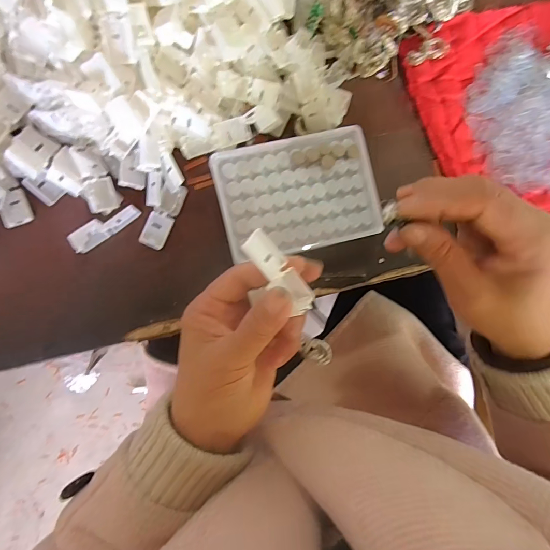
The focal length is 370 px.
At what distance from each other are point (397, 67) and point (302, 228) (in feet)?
0.581

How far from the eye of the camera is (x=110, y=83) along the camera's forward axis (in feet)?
0.860

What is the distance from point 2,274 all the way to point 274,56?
27.5 cm

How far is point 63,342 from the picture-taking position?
320 mm

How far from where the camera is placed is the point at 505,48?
1.108ft

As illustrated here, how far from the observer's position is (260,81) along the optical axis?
0.965 ft

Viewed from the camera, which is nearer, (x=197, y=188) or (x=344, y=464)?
(x=344, y=464)

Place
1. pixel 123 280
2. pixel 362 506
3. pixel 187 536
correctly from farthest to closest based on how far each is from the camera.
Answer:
1. pixel 123 280
2. pixel 187 536
3. pixel 362 506

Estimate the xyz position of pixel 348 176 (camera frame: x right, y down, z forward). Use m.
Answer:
(0.064, -0.085, 0.315)

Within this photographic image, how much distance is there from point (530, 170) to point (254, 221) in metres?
0.267

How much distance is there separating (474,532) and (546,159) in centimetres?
32.9

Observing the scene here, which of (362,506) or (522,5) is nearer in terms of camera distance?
(362,506)

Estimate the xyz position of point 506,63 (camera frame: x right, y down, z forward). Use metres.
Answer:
(0.216, -0.198, 0.335)

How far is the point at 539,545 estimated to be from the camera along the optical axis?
0.167 m

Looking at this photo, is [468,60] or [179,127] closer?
[179,127]

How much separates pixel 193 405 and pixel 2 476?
1099 millimetres

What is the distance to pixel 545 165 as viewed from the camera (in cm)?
34.1

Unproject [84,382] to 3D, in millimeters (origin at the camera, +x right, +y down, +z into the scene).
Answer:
(-510, 287, 1022)

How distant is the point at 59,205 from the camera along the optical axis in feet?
1.038

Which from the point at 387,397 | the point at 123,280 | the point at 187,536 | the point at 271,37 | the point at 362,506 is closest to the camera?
the point at 362,506

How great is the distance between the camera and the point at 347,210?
1.030ft

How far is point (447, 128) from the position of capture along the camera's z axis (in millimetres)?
335
